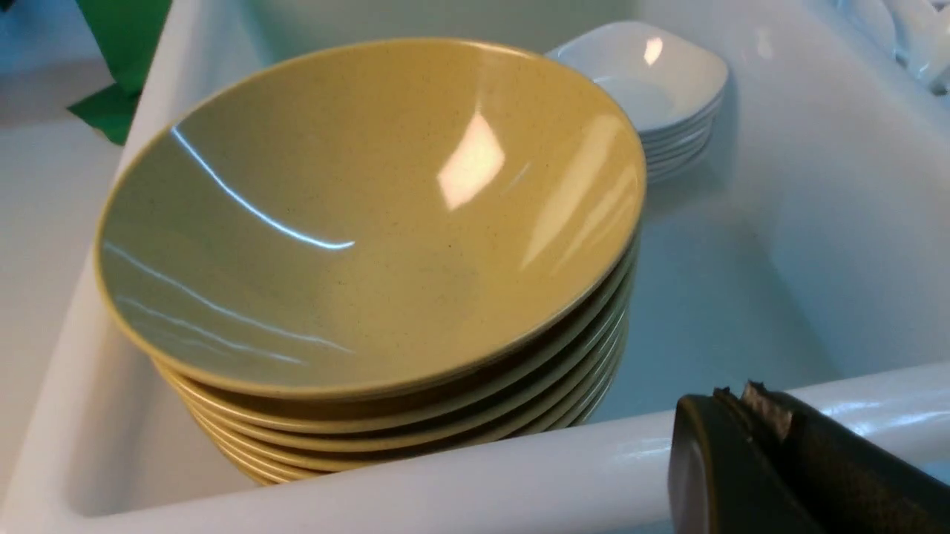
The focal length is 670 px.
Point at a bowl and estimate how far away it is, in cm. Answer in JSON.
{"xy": [358, 228], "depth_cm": 36.8}
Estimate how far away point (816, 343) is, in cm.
40.4
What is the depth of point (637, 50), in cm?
50.9
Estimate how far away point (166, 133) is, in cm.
30.2
